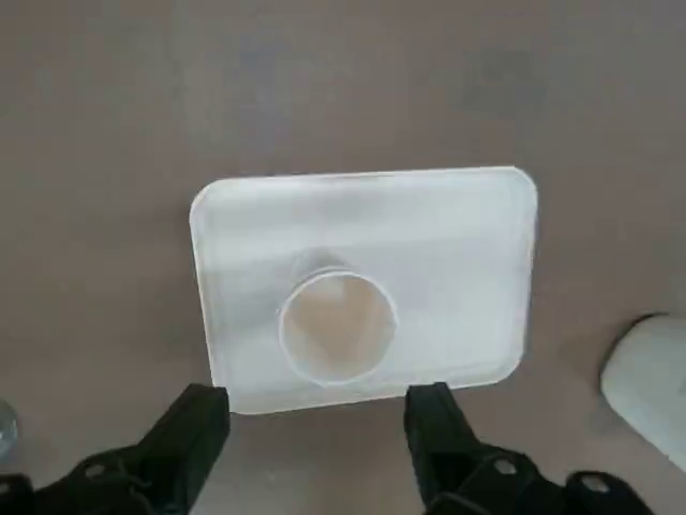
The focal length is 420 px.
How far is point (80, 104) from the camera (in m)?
0.310
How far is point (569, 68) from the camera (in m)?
0.360
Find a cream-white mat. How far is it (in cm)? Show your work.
Location: (450, 246)
Edges: (201, 299), (530, 280)
Span in pixels = √((530 - 201)² + (299 - 280)²) = 330 px
Real span ≈ 31.1 cm
Distance from the camera = focal length · real span / span in pixels = 420 · 31.1 / 330 = 39.6 cm
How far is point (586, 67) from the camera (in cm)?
36.2
